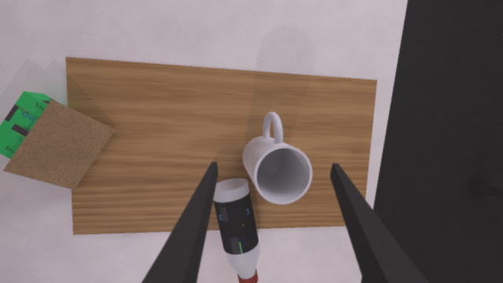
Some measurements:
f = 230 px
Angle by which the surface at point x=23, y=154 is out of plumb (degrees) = 61
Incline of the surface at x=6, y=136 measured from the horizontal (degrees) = 0
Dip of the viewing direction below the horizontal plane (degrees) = 79
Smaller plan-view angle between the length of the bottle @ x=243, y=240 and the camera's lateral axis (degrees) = 80
